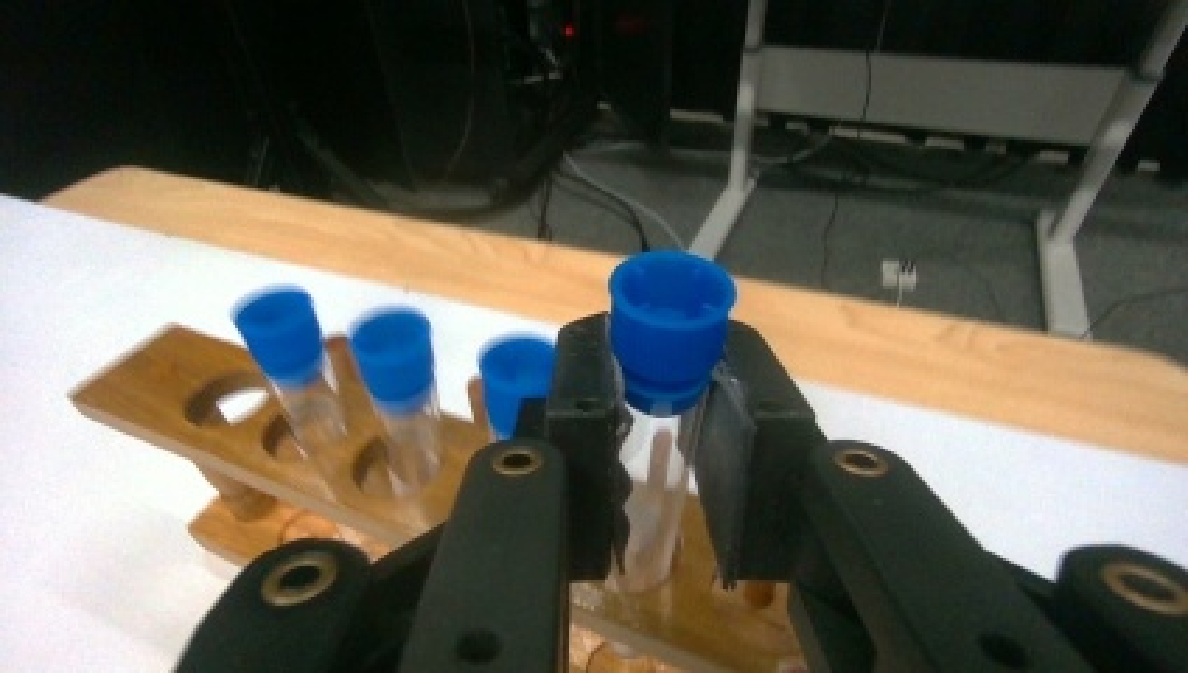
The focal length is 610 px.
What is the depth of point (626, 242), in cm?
155.5
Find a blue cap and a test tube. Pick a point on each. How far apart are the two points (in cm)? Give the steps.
Blue cap: pixel (673, 293), depth ≈ 7.2 cm
Test tube: pixel (393, 332), depth ≈ 12.6 cm
Offset across the image ≈ 5.1 cm
Depth offset = 12.6 - 7.2 = 5.4 cm
Distance = √(offset across the image² + depth offset²) = √(5.1² + 5.4²) = 7.4 cm
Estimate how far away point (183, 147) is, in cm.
131.4
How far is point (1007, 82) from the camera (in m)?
1.303
